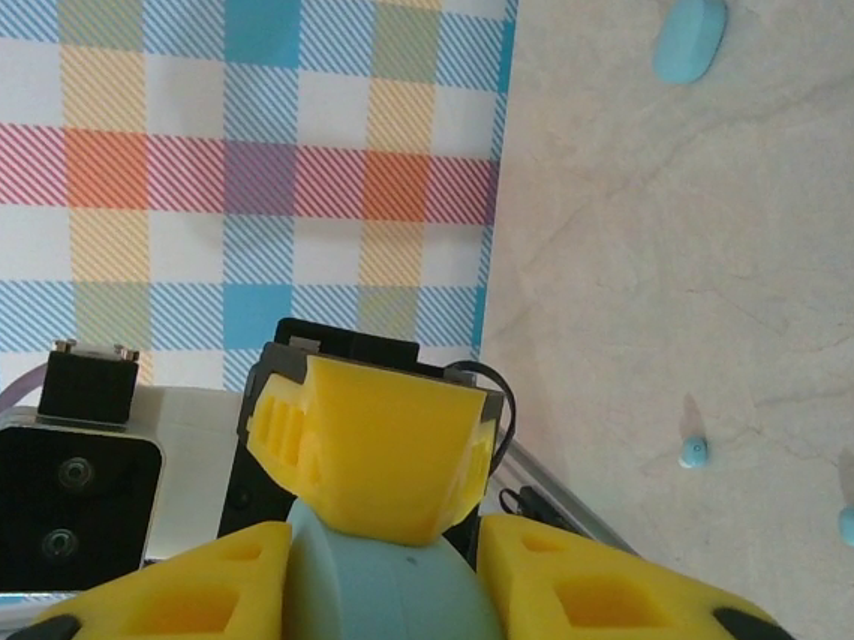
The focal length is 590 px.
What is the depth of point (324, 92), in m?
0.721
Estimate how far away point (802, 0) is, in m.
0.357
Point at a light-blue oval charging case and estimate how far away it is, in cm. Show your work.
Pixel: (689, 39)
Edges: (661, 29), (716, 47)
Span in pixels = sqrt((716 - 661)^2 + (47 - 29)^2) = 58 px
Real span: about 4.2 cm
Distance from the camera = focal length * real span / span in pixels = 590 * 4.2 / 58 = 42.7 cm
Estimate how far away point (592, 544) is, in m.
0.077
